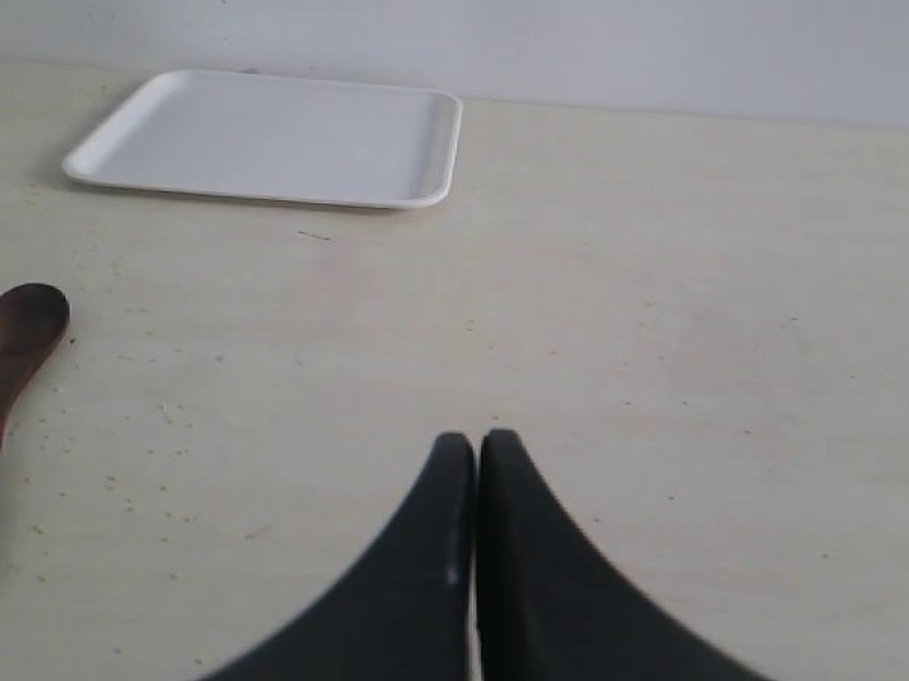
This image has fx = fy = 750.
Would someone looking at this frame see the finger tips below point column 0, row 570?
no
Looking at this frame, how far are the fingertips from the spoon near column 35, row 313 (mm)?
352
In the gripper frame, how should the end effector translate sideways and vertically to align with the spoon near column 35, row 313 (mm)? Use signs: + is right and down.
-226, 77
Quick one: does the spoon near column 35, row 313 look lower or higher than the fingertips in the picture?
higher
